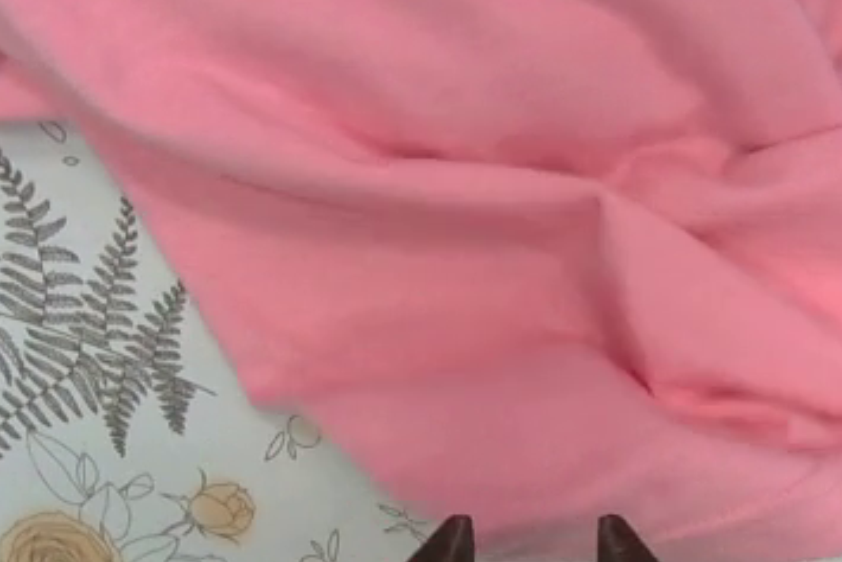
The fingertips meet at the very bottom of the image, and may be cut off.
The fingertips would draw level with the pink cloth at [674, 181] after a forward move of 11.2 cm.
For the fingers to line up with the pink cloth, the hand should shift 3.4 cm to the right.
